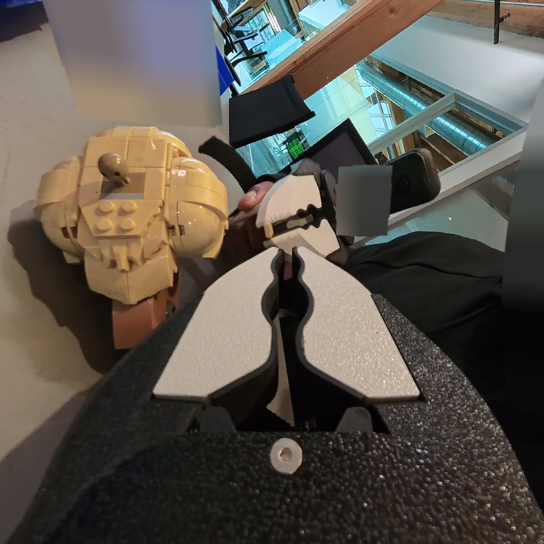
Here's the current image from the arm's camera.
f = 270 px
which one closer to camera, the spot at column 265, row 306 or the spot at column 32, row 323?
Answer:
The spot at column 265, row 306 is closest.
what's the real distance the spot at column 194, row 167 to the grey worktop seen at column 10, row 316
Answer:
Around 0.09 m, point to point.
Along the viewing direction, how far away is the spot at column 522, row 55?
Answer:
Looks like 2.28 m.
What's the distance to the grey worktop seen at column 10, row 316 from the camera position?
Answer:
About 0.11 m.
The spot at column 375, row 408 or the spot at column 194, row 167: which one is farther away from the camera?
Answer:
Looks like the spot at column 194, row 167.
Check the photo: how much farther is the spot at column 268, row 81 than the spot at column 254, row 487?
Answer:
The gap is 1.33 m.
